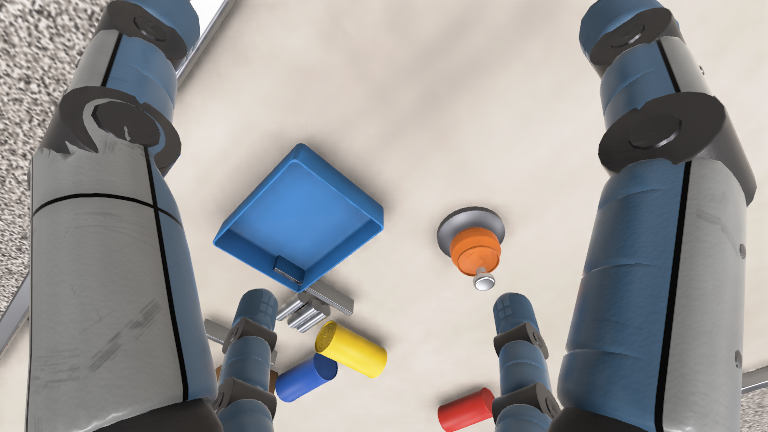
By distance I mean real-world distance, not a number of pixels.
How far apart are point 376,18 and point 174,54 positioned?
334 mm

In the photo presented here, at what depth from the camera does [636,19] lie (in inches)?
3.18

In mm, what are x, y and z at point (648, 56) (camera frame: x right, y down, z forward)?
(52, -31, 71)

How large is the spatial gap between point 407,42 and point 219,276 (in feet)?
1.540

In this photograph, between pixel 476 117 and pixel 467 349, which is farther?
pixel 467 349

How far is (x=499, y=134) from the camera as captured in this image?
17.67 inches

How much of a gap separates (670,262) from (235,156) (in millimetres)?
484

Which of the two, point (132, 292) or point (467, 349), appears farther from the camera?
point (467, 349)

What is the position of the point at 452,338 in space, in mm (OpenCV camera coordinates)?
(136, 244, 721)

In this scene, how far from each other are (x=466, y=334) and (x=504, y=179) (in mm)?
360

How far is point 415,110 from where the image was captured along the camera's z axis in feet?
1.408

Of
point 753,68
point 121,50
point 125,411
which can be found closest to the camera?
point 125,411

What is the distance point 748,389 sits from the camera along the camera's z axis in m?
0.796

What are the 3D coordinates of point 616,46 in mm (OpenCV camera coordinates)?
(51, -37, 80)

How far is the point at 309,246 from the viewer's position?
0.556 m

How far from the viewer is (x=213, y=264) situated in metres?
0.588

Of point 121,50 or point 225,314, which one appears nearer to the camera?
point 121,50

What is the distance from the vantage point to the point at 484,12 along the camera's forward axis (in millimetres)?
366

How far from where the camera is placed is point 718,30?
377 mm

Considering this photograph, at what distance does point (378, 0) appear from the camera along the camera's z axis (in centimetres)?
35.9

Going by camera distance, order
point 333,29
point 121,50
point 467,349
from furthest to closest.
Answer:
point 467,349 → point 333,29 → point 121,50

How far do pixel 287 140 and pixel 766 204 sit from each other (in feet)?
2.216

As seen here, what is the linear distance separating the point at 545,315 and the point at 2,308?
269.8cm
